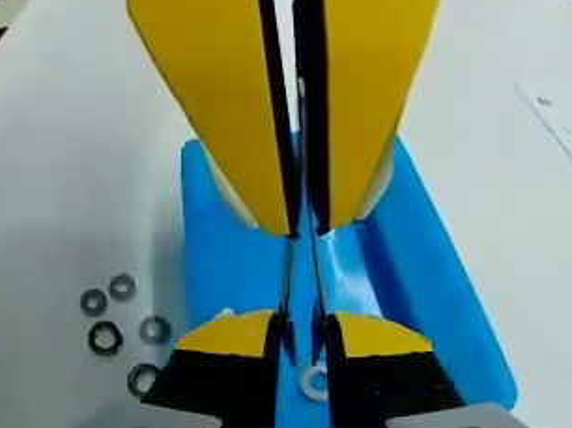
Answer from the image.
[request] Tell me if pixel (498, 316) is beyond 40 cm from the camera. Reply YES or NO.
[reply] NO
[request] How far is pixel (423, 71) from where the picture was taken? No need to be exact.
[reply] 36 cm
[request] Measure pixel (498, 316) to pixel (174, 34), straight line. No need to be exact.
[reply] 23 cm
[request] please estimate depth for pixel (174, 34)
No need to be exact.
[reply] 5 cm
[request] I want to know how far pixel (12, 116) is from the camera. No need to be exact.
[reply] 26 cm
[request] At what distance from the camera does pixel (159, 180) appear? No need to be exact.
[reply] 25 cm
[request] Is pixel (105, 38) nearer than 70 cm to the camera or not? Reply YES or NO.
[reply] YES
